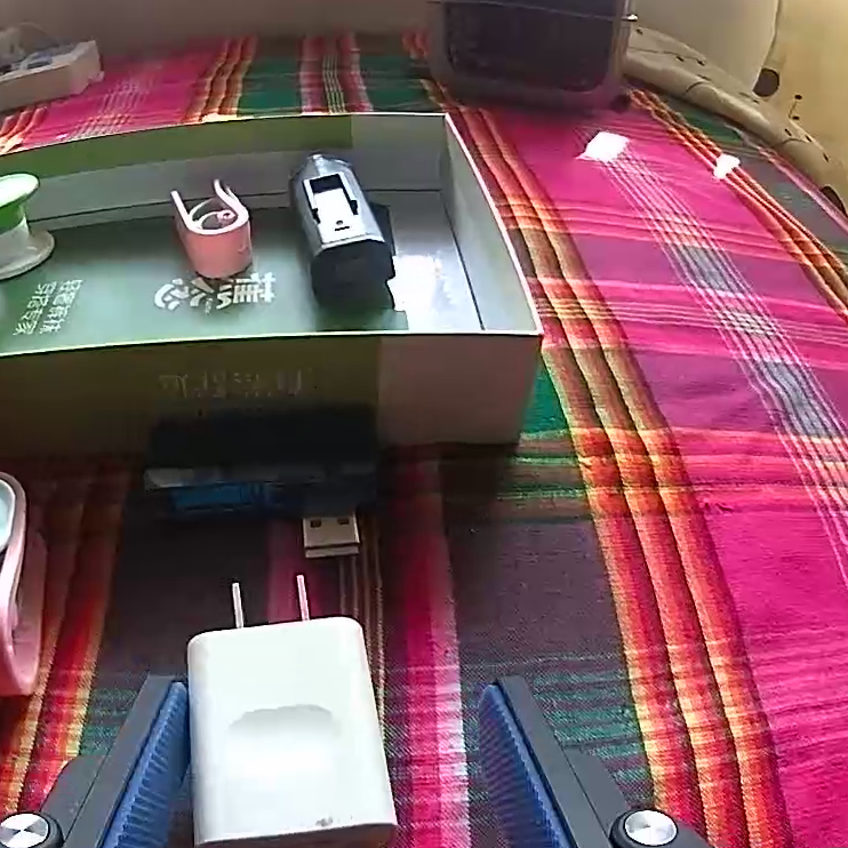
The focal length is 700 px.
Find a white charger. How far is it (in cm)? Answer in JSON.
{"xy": [290, 774], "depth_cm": 10.6}
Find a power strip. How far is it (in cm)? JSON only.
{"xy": [56, 72], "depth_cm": 39.1}
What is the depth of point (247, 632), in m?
0.123
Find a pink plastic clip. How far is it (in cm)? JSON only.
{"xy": [215, 232], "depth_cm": 21.5}
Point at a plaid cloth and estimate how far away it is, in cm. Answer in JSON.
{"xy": [774, 557], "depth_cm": 15.2}
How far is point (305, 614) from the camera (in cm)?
14.8
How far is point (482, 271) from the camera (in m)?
0.206
